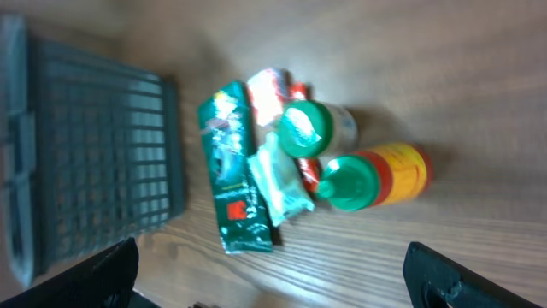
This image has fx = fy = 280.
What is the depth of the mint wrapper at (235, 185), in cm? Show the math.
True size ≈ 28.5 cm
Opposite edges: (219, 90), (247, 250)
Size in the image = sqrt((247 - 219)^2 + (250 - 90)^2) = 162 px
Distance = focal length * true size / size in the image = 280 * 28.5 / 162 = 49.3 cm
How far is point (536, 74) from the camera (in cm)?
24.2
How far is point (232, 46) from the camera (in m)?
0.51
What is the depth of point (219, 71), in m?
0.53
